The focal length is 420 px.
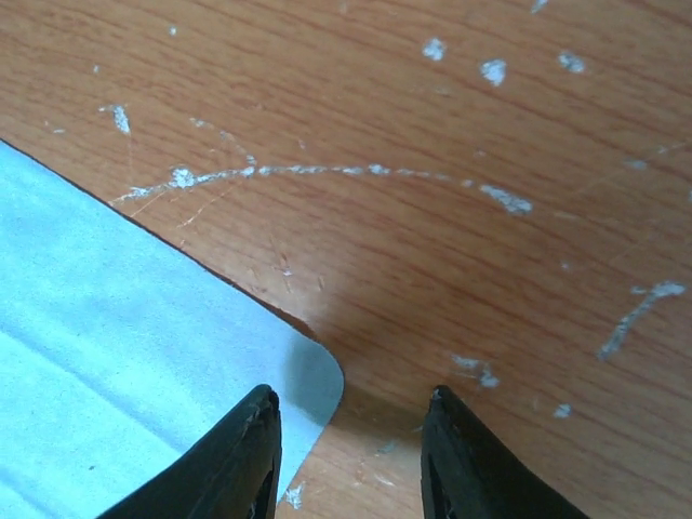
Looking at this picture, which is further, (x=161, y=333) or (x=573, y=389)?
(x=161, y=333)

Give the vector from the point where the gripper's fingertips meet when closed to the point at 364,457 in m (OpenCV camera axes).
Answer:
(0.003, 0.017, 0.008)

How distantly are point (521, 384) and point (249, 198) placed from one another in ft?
0.24

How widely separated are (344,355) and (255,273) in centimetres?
2.9

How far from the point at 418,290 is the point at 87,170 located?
0.287 ft

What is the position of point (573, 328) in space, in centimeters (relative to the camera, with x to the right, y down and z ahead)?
(4.7, 1.4, 8.6)

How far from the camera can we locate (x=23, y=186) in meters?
0.11

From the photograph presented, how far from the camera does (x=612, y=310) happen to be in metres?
0.08

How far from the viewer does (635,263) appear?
0.08 m

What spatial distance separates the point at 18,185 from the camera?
111 mm

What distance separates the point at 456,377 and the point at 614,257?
0.04 metres

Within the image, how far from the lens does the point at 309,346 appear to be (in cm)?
10.0

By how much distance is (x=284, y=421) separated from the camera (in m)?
0.11

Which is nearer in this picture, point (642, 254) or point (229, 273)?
point (642, 254)

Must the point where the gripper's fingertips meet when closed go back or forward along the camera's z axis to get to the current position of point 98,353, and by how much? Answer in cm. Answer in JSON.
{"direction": "forward", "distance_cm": 2.0}

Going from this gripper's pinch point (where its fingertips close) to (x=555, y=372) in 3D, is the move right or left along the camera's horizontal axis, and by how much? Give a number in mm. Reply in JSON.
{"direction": "right", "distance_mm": 43}

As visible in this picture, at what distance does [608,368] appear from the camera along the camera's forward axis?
0.09 m

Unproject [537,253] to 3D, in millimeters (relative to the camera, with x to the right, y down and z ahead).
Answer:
(39, -1, 85)

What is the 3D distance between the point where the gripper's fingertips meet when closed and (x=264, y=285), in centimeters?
3.4

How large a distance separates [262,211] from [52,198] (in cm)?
5.9

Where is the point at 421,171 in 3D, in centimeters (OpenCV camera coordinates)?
(1.6, -1.8, 8.7)

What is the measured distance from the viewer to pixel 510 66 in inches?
3.14

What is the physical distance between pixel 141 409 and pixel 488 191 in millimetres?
106

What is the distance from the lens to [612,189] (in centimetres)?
8.0

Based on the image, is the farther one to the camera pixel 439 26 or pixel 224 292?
pixel 224 292
